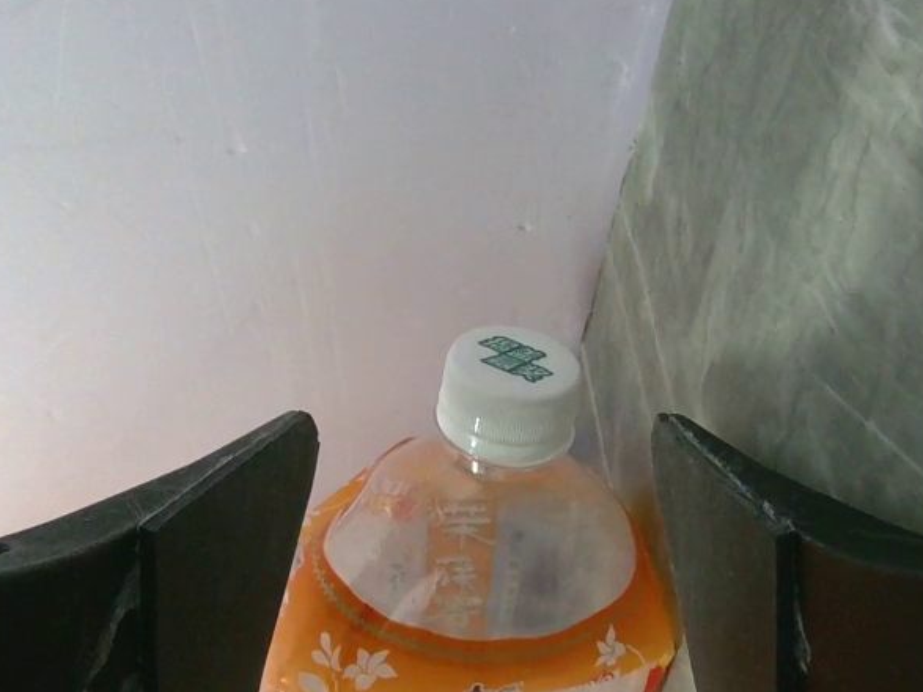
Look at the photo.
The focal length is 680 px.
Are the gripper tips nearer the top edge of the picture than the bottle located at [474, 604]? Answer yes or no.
yes
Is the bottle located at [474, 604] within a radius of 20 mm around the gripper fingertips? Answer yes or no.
no
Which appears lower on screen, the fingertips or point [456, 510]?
point [456, 510]
